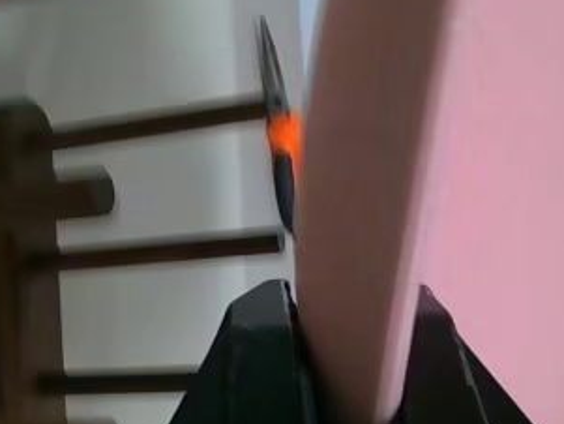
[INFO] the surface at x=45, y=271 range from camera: 22.4 cm
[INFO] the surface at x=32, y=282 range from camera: 22.1 cm
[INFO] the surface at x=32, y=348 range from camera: 21.7 cm
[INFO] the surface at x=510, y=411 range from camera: 6.7 cm
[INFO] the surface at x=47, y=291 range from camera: 23.0 cm
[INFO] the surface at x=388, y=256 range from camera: 6.4 cm
